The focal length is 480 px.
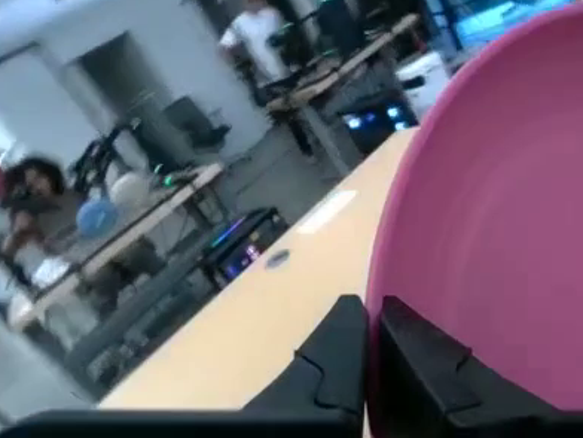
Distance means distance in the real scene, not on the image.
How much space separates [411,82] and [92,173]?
6.501 ft

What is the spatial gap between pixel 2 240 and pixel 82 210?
630 mm

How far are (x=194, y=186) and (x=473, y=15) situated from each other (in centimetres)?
329.1

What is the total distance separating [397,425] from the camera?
0.073m

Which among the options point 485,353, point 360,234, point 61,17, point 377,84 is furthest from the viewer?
point 61,17

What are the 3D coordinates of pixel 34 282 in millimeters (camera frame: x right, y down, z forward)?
(-1269, 316, 2439)

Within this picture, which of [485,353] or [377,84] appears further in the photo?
[377,84]

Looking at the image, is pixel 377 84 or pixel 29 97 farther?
pixel 377 84

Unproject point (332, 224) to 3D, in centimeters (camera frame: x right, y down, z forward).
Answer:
(10.8, 1.4, 124.8)

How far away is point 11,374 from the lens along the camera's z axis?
121.76 inches

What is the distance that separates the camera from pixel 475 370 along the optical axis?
0.221 feet

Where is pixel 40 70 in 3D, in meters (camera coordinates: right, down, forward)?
(-1.535, -0.907, 3.063)

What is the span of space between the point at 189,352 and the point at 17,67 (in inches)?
106.30

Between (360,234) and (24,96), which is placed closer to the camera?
(360,234)

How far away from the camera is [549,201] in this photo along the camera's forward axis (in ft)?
0.464

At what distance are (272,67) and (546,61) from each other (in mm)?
3842

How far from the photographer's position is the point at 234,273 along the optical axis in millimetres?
2445

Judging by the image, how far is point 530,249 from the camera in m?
0.139

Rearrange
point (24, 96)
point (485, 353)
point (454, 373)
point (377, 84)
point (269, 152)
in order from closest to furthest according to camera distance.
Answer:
1. point (454, 373)
2. point (485, 353)
3. point (24, 96)
4. point (377, 84)
5. point (269, 152)

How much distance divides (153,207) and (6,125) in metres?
1.317

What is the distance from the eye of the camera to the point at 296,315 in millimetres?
965

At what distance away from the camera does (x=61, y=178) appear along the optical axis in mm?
2889

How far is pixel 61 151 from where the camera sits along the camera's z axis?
127.14 inches
